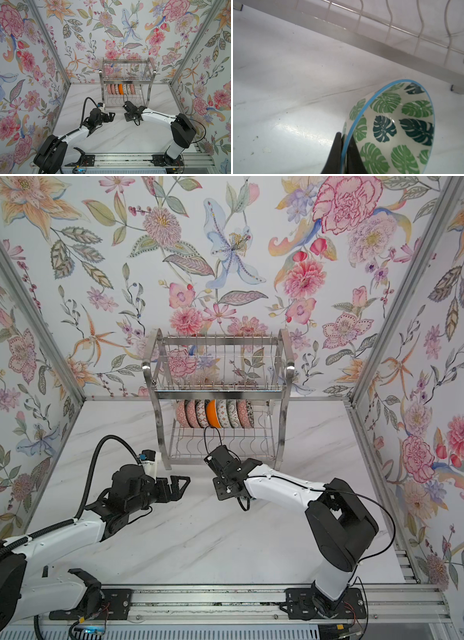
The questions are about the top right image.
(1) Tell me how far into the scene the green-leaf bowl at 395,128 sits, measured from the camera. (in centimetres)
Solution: 13.8 cm
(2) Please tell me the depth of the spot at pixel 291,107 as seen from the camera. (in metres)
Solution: 0.151 m
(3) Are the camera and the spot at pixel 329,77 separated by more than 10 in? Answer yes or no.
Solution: No
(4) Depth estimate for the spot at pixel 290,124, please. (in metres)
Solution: 0.152 m
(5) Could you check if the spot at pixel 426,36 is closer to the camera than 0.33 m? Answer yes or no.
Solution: Yes
